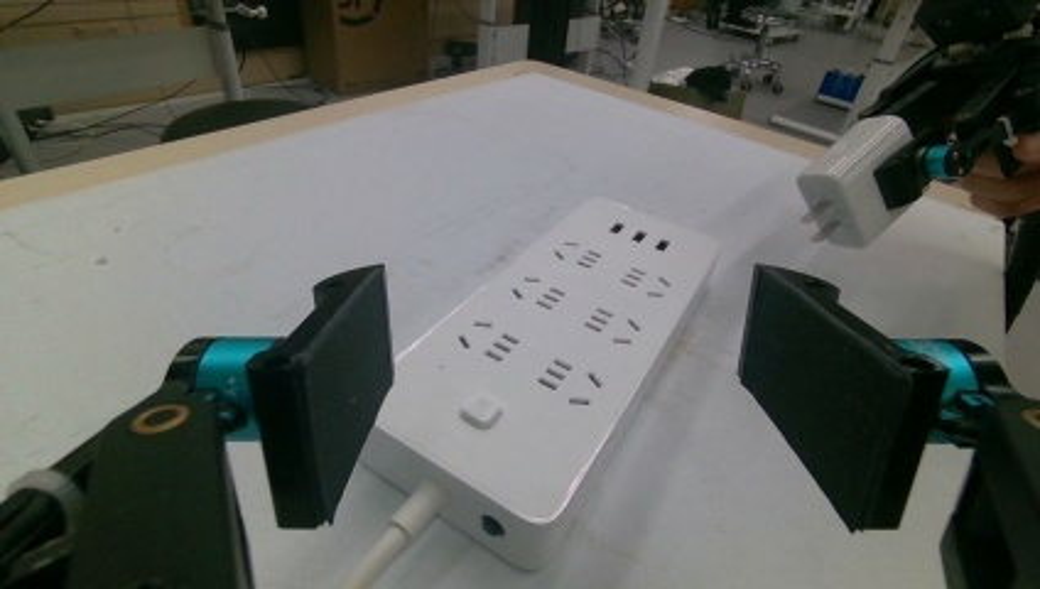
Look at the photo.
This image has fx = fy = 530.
What translation vector, in mm, points from the camera to the power strip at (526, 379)? Axes: x right, y down, z forward. (2, 33, 210)
Where in 3D space is the white plug adapter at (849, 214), relative to the camera? Use the camera axes x right, y down, z forward and give the answer in mm. (161, -39, 259)
